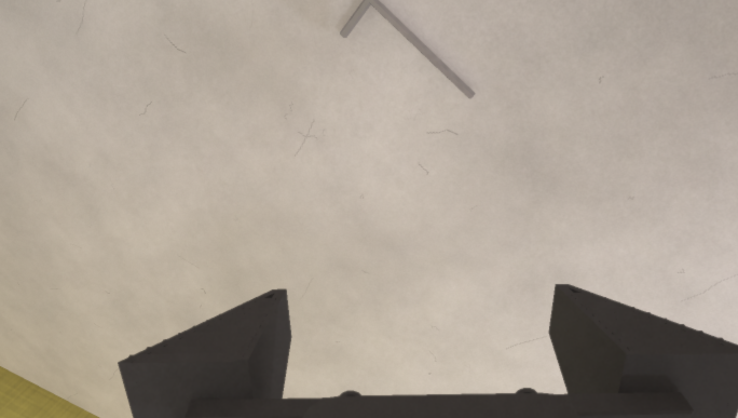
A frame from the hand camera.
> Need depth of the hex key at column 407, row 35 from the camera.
0.220 m
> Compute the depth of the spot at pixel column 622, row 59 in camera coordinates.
0.200 m
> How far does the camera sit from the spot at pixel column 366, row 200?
0.276 m
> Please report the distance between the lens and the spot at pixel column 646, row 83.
0.201 m
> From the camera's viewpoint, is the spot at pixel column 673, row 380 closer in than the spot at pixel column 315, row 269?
yep
